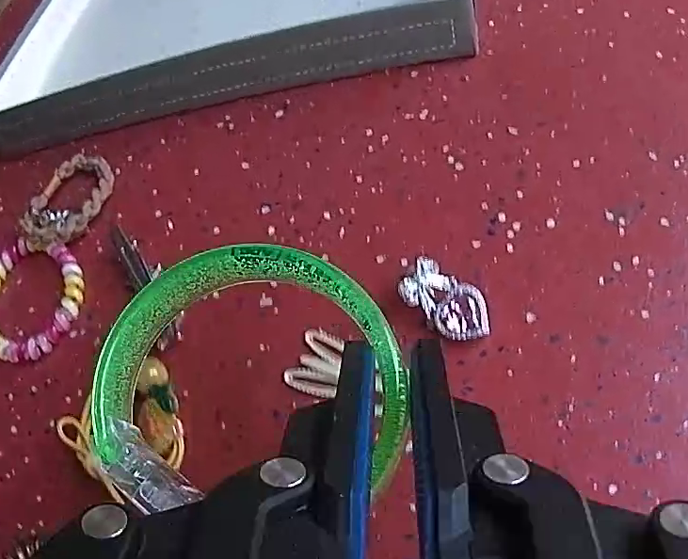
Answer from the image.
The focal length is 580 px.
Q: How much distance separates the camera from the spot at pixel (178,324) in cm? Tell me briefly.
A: 21.6 centimeters, roughly.
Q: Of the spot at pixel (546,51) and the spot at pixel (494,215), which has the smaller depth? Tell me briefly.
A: The spot at pixel (494,215), by the look of it.
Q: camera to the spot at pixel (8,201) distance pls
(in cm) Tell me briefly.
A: 29.3 centimeters or so.
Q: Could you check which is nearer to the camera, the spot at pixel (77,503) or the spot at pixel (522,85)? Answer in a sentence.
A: The spot at pixel (77,503) is closer to the camera.
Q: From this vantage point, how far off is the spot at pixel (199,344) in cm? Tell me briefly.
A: 21.5 centimeters from the camera.
